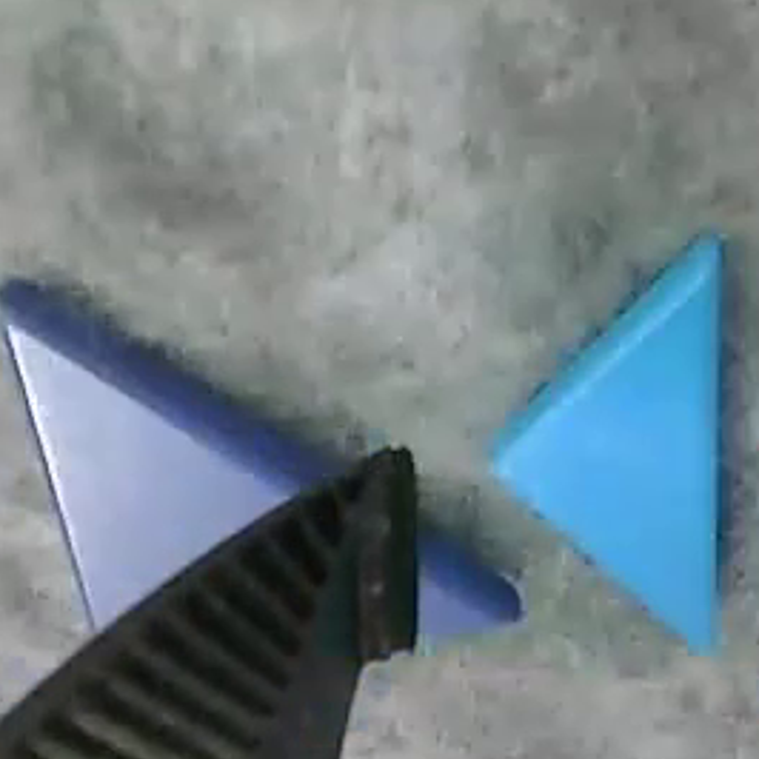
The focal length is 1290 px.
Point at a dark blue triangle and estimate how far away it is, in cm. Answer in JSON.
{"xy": [161, 469], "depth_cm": 14.2}
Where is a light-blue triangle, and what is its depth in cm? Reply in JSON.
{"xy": [612, 449], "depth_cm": 14.0}
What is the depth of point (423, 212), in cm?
13.8
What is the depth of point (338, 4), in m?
0.129
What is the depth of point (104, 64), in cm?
13.2
